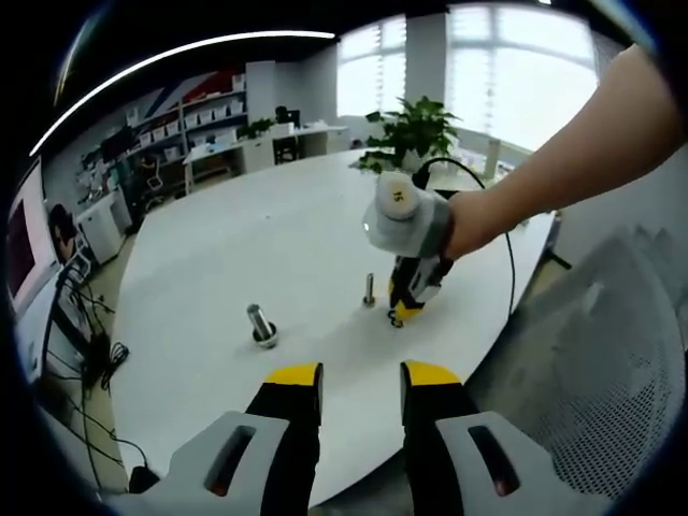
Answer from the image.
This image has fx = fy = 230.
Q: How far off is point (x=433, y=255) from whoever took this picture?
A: 230 mm
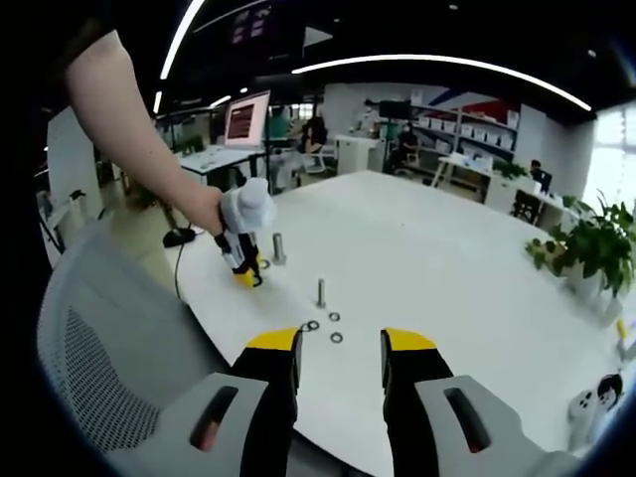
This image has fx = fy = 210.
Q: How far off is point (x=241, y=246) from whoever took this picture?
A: 337 mm
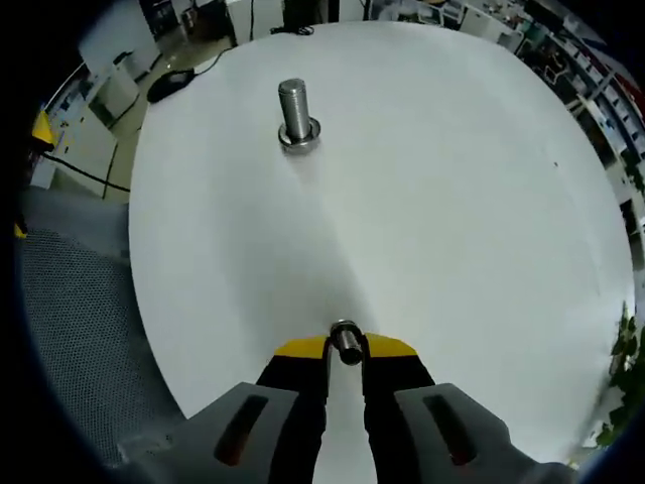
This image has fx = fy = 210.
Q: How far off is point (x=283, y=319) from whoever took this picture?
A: 139 mm
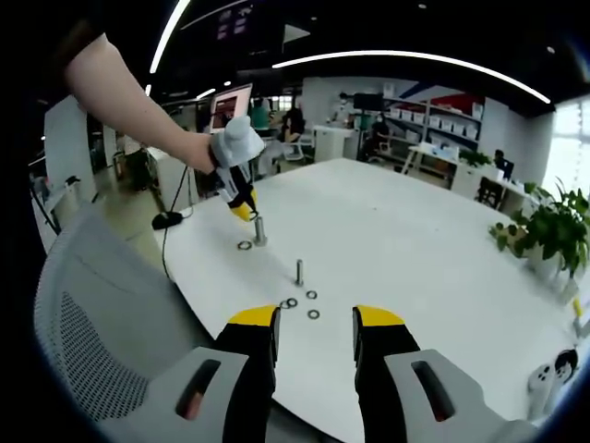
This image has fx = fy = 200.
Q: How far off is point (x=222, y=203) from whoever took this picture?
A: 655 mm
